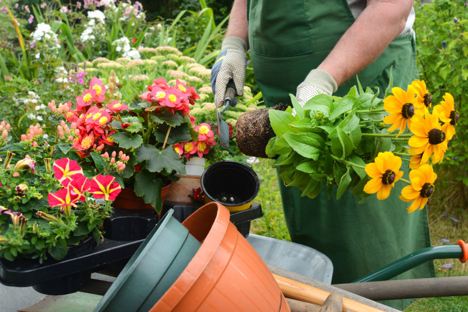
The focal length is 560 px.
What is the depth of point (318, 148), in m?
0.915
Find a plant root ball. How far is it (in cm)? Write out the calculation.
Location: (255, 131)
Edges: (244, 153), (278, 104)
Apparent size = √((278 − 244)² + (153 − 104)²) = 60 px
Actual size ≈ 11.2 cm
Distance from the camera = focal length × actual size ÷ apparent size = 560 × 11.2 ÷ 60 = 104.5 cm
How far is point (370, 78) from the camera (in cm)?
125.4
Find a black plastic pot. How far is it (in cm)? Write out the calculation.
Location: (230, 184)
Edges: (201, 174), (257, 193)
Apparent size = √((257 − 201)² + (193 − 174)²) = 59 px
Actual size ≈ 12.6 cm
Distance from the camera = focal length × actual size ÷ apparent size = 560 × 12.6 ÷ 59 = 119.6 cm
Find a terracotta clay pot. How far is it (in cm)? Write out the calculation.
Location: (135, 200)
Edges: (112, 202), (167, 195)
Apparent size = √((167 − 112)² + (202 − 195)²) = 55 px
Actual size ≈ 11.0 cm
Distance from the camera = focal length × actual size ÷ apparent size = 560 × 11.0 ÷ 55 = 112.0 cm
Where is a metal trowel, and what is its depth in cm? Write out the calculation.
Location: (222, 110)
Edges: (222, 147), (231, 79)
Apparent size = √((231 − 222)² + (147 − 79)²) = 69 px
Actual size ≈ 15.6 cm
Distance from the camera = focal length × actual size ÷ apparent size = 560 × 15.6 ÷ 69 = 126.6 cm
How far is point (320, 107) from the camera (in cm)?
91.1
